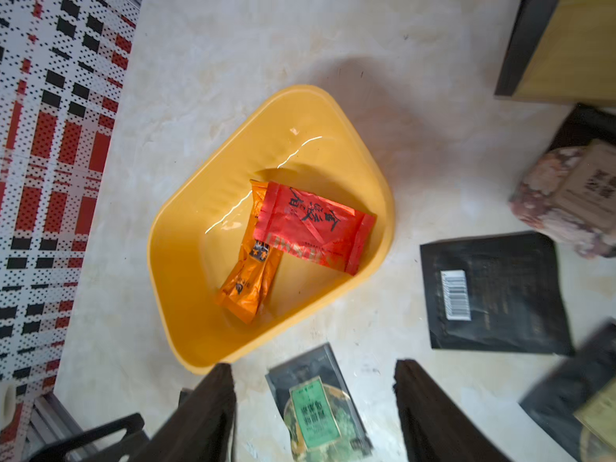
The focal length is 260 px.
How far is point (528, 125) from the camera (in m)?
0.202
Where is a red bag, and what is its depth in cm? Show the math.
Location: (319, 230)
Opposite edges: (261, 209), (363, 246)
Apparent size = √((363 − 261)² + (246 − 209)²) = 109 px
Real size ≈ 10.2 cm
Distance from the camera = focal length × real size / apparent size = 260 × 10.2 / 109 = 24.3 cm
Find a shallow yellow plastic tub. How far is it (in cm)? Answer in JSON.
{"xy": [298, 144], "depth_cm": 27.6}
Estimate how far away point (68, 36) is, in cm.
43.0
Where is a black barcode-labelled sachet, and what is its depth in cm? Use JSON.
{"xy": [452, 277], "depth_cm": 21.2}
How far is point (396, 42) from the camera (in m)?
0.254
